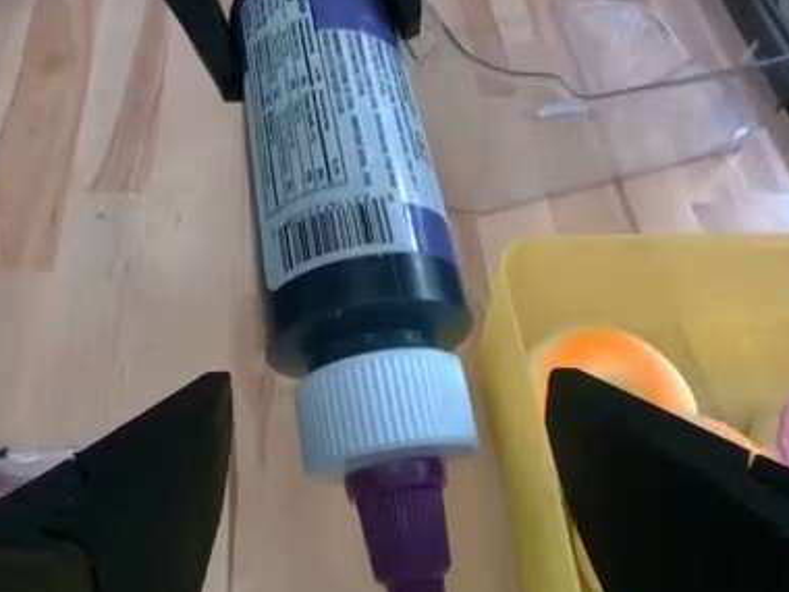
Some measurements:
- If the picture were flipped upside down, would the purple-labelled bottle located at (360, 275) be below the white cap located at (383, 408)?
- yes
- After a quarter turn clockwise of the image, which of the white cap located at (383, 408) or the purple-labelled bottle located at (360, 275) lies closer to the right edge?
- the purple-labelled bottle
